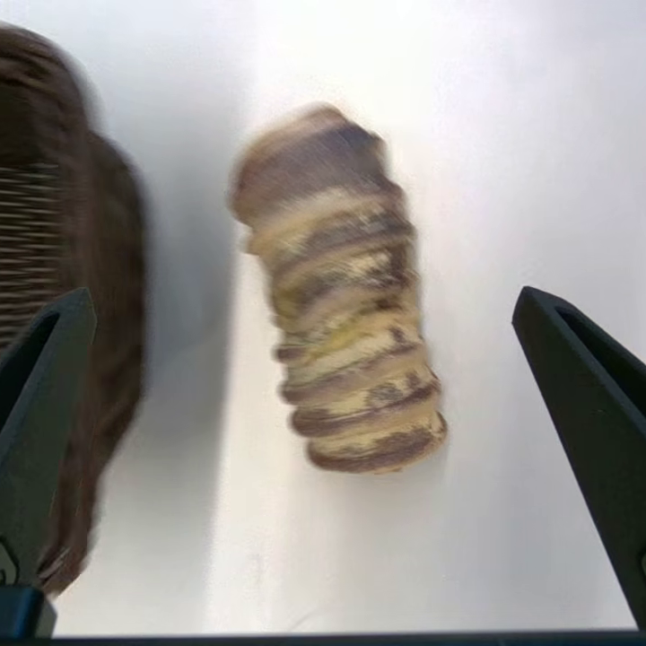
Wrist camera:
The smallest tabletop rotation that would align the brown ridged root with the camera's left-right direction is 75°.
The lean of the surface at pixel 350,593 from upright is 90°.
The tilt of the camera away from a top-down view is 11°.
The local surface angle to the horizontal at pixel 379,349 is 28°.
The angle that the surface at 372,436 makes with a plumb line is 72°.
